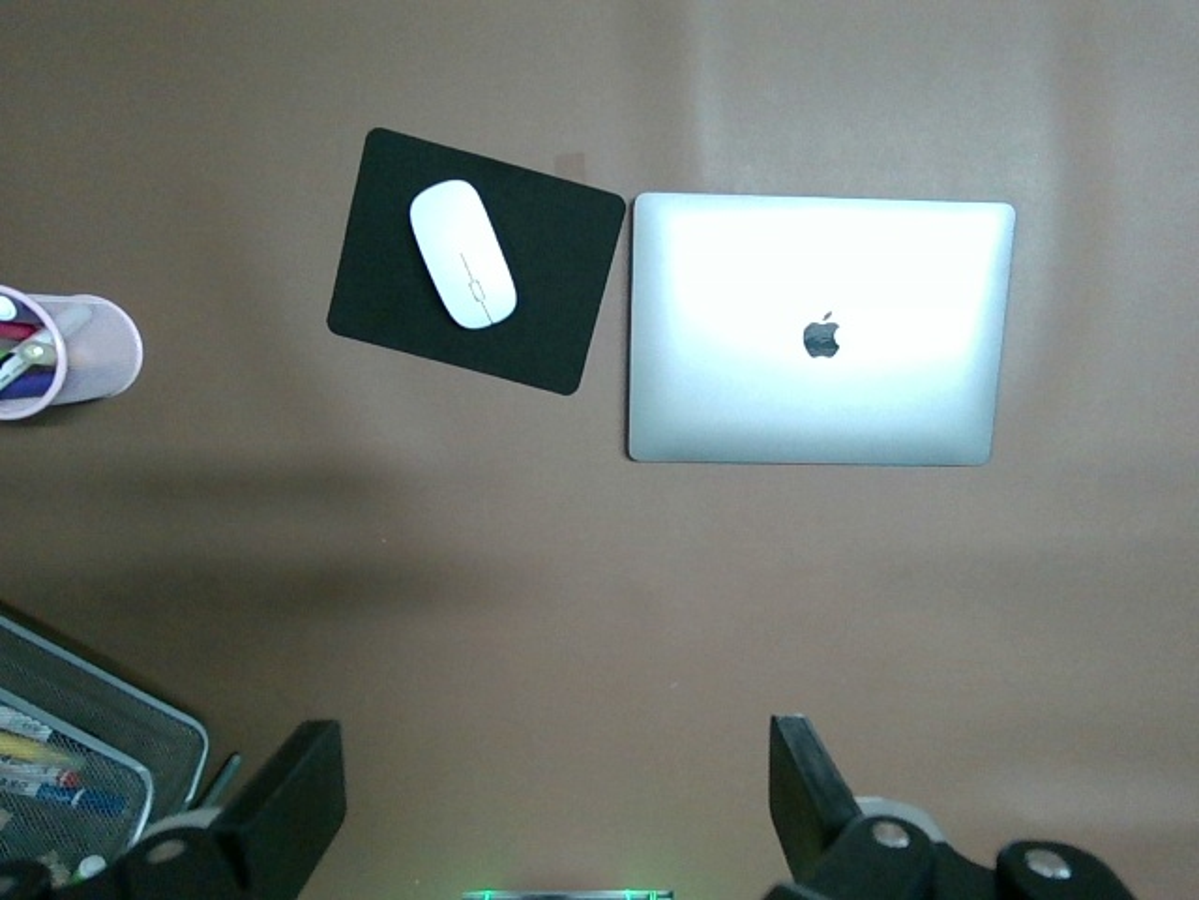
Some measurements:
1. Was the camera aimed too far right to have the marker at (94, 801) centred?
yes
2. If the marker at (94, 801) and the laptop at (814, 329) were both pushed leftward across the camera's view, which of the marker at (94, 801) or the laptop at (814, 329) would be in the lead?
the marker
